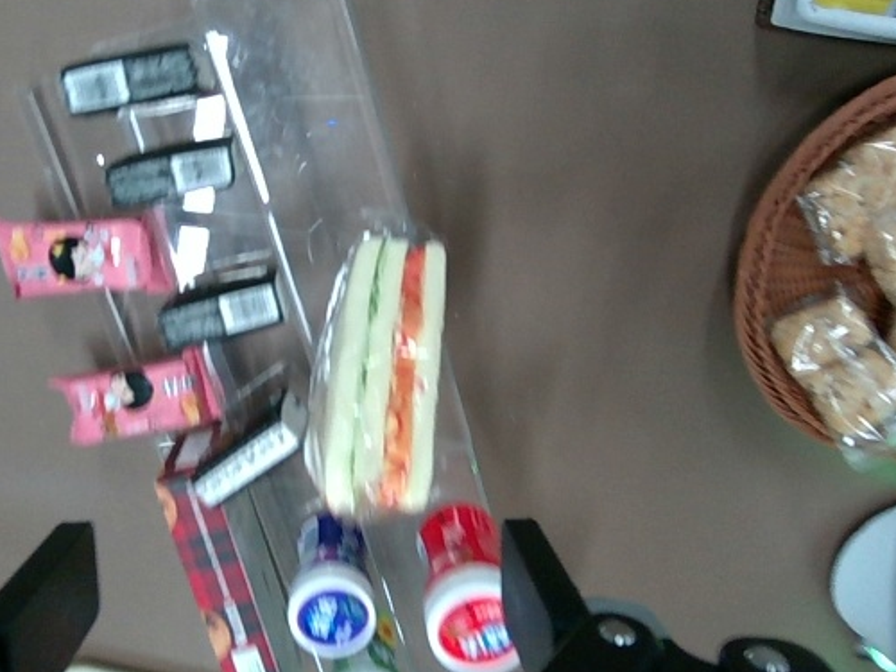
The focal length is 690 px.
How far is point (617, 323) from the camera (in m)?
0.552
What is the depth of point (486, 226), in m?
0.534
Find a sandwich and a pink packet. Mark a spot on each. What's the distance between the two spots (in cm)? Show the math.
Sandwich: pixel (373, 430), depth ~ 32.1 cm
Pink packet: pixel (99, 253), depth ~ 47.3 cm
Offset across the image ~ 20.4 cm
Depth offset = 47.3 - 32.1 = 15.2 cm
Total distance = sqrt(offset across the image**2 + depth offset**2) = sqrt(20.4**2 + 15.2**2) = 25.4 cm
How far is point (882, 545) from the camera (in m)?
0.571
